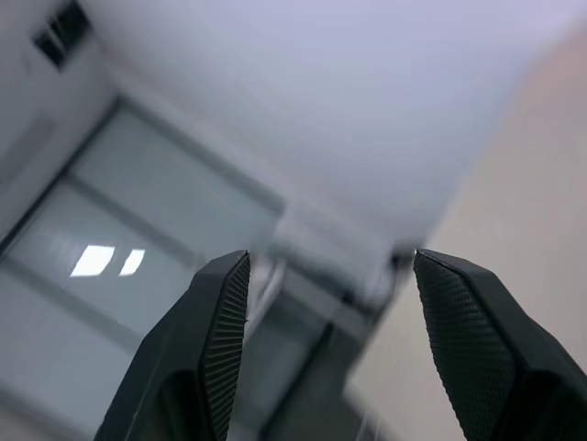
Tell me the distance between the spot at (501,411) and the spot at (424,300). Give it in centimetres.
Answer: ~3.7 centimetres
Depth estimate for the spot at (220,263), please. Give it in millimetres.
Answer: Roughly 89 millimetres.
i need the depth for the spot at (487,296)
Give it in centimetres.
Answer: It's about 7.3 centimetres away.
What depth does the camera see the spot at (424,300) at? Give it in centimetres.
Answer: The camera is 10.0 centimetres from the spot at (424,300).
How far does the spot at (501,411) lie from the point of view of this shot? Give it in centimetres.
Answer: About 6.5 centimetres.
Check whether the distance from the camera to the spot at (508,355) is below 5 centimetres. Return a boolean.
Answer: False
